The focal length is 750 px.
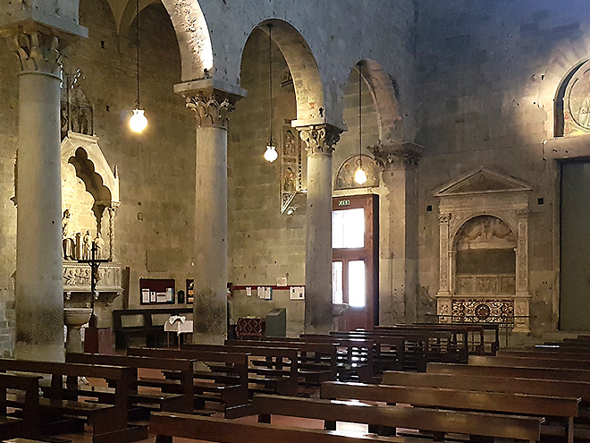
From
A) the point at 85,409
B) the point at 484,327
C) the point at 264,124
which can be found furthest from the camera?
the point at 264,124

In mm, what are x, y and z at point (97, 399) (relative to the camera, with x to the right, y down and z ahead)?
(-2102, 1897, 8059)

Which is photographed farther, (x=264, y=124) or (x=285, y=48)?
(x=264, y=124)

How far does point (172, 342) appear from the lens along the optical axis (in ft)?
58.6

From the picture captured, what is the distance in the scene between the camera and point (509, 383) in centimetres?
551

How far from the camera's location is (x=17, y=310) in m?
8.53

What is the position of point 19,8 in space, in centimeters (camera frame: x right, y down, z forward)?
(-313, -241, 848)

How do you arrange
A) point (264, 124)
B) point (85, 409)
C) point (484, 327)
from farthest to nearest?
point (264, 124)
point (484, 327)
point (85, 409)

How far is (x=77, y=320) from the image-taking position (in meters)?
9.89

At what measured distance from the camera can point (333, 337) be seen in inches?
427

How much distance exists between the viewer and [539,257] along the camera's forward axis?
15.3 meters

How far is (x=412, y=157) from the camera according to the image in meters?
17.0

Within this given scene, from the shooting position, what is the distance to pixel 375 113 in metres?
18.0

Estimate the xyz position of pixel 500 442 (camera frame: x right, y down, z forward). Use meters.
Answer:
(1.55, 1.67, 5.65)

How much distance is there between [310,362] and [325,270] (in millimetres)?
3138

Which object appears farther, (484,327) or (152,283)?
(152,283)

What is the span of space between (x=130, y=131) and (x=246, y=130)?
3.46 metres

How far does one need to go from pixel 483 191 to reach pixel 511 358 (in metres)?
9.23

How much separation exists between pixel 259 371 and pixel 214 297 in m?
2.29

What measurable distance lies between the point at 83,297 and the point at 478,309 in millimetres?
8286

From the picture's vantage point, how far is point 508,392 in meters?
5.50

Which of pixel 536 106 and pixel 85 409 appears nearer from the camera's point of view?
pixel 85 409

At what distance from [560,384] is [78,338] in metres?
6.95
